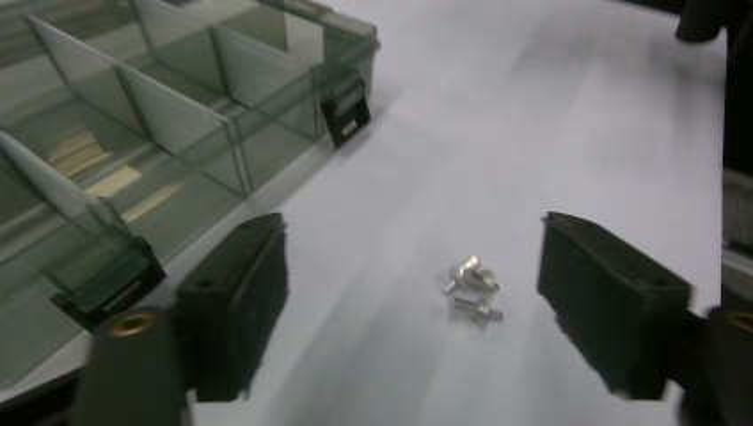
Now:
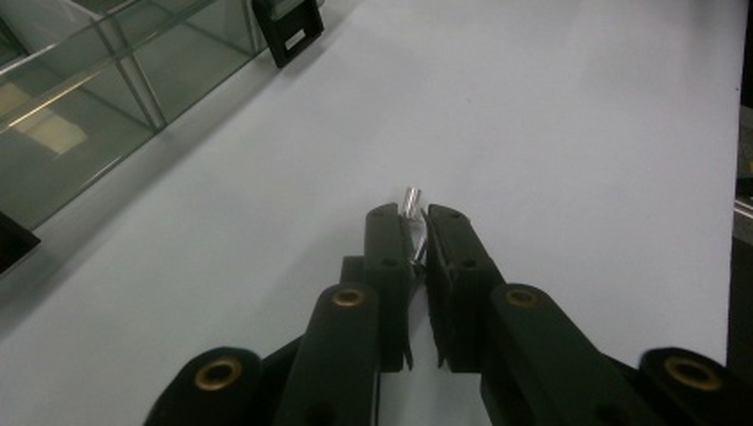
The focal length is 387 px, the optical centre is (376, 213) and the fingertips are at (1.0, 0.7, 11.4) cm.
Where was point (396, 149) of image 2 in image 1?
[433, 213]
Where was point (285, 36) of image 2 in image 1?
[341, 125]
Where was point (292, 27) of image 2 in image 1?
[347, 118]
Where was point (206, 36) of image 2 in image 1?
[284, 127]
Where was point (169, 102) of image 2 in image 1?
[256, 176]
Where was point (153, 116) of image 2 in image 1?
[246, 187]
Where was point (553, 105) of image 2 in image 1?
[560, 178]
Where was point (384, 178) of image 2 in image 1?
[425, 236]
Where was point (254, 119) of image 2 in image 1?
[317, 189]
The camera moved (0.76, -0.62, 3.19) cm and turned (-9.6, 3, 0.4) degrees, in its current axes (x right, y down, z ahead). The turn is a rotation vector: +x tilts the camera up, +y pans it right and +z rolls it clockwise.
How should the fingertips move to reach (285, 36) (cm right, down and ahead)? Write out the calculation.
Match in image 1: (341, 125)
Lens distortion: small
Corrected for the turn = (341, 125) rotated by (9.6, -3, -0.4) degrees = (317, 53)
Parallax in x = 317 - 285 = 32 px
Pixels from centre = 317 - 376 = -59 px
Depth = (focal length * move right - pixels from centre * move ahead) / parallax = (387 * 0.76 - (-59) * 3.19) / 32 = (294.12 - (-188.21)) / 32 = 482.33 / 32 = 15.1 cm
Right of the camera = (x - centre x) * depth / focal length = (285 - 376) * 15.1 / 387 = -3.6 cm
Down from the camera = (y - centre y) * depth / focal length = (36 - 213) * 15.1 / 387 = -6.9 cm
Offset = (right, down, depth) - fingertips = (-3.6, -6.9, 15.1) - (1.0, 0.7, 11.4) = (-4.6, -7.6, 3.7) cm
Is that point where the fingertips would close? no
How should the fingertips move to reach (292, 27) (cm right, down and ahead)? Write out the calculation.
Match in image 1: (347, 118)
Lens distortion: small
Corrected for the turn = (347, 118) rotated by (9.6, -3, -0.4) degrees = (323, 45)
Parallax in x = 323 - 292 = 31 px
Pixels from centre = 323 - 376 = -53 px
Depth = (focal length * move right - pixels from centre * move ahead) / parallax = (387 * 0.76 - (-53) * 3.19) / 31 = (294.12 - (-169.07)) / 31 = 463.19 / 31 = 14.9 cm
Right of the camera = (x - centre x) * depth / focal length = (292 - 376) * 14.9 / 387 = -3.2 cm
Down from the camera = (y - centre y) * depth / focal length = (27 - 213) * 14.9 / 387 = -7.2 cm
Offset = (right, down, depth) - fingertips = (-3.2, -7.2, 14.9) - (1.0, 0.7, 11.4) = (-4.2, -7.9, 3.5) cm
Is that point where the fingertips would close? no
